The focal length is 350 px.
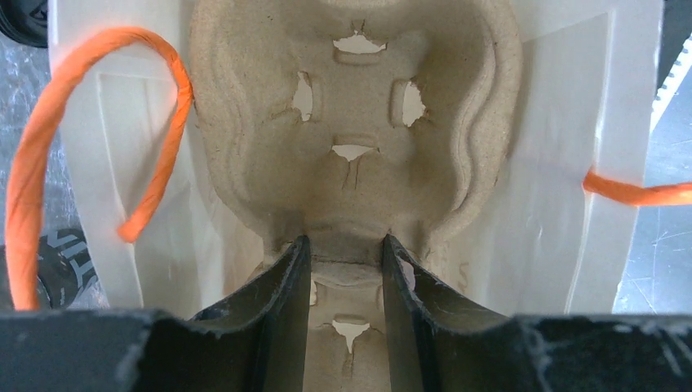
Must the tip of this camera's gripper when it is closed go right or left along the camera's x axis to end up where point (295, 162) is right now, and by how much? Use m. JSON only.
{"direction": "left", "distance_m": 0.022}

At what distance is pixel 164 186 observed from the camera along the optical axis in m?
0.101

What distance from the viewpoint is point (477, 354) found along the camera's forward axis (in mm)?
39

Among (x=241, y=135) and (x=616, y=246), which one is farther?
(x=241, y=135)

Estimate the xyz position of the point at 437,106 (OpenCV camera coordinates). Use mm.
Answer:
(32, -33, 130)

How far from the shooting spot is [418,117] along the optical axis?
150 mm

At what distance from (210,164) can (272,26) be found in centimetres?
5.2

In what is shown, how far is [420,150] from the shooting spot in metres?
0.149

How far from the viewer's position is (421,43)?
129mm

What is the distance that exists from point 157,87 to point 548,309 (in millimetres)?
140

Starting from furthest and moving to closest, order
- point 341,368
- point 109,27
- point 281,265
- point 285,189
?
point 341,368
point 285,189
point 281,265
point 109,27

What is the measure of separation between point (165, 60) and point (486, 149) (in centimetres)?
10.4

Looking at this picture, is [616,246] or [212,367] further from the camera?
[616,246]

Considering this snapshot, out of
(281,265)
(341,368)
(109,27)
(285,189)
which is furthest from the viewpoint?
(341,368)

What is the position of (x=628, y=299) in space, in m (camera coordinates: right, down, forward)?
(0.298, 0.110, 0.376)

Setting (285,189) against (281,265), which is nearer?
(281,265)

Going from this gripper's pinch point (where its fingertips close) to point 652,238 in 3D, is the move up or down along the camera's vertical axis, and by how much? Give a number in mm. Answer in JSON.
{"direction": "down", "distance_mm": 24}

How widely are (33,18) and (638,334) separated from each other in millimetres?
445

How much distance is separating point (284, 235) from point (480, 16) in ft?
0.339

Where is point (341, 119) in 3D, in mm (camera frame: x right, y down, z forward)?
(-5, -34, 157)

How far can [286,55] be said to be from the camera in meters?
0.134

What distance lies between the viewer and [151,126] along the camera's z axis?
99 millimetres

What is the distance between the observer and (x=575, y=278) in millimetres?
106

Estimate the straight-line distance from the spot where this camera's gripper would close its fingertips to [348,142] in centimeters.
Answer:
4.5

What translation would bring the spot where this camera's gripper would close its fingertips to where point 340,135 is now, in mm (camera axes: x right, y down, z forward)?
(-3, -47, 11)

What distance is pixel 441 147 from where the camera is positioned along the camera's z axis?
131mm

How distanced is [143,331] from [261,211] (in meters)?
0.108
